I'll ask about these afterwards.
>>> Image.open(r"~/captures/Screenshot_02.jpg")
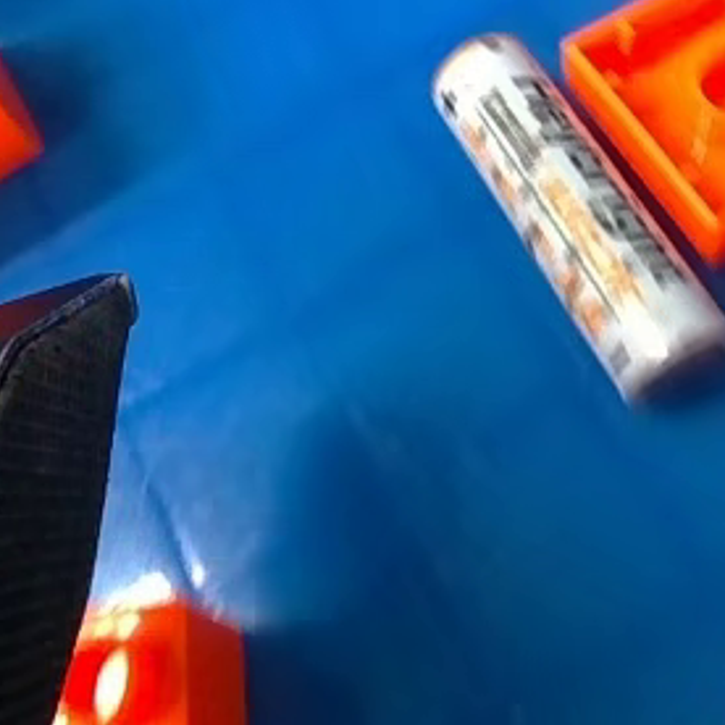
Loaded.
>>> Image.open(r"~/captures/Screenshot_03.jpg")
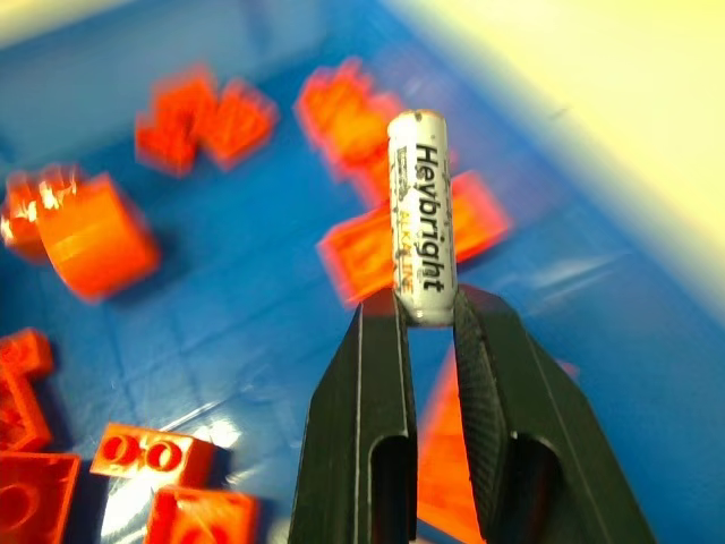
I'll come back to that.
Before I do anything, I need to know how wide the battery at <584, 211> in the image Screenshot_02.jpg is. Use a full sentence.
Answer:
To fit around the battery at <584, 211> in the image Screenshot_02.jpg, the fingers should spread 14 millimetres.
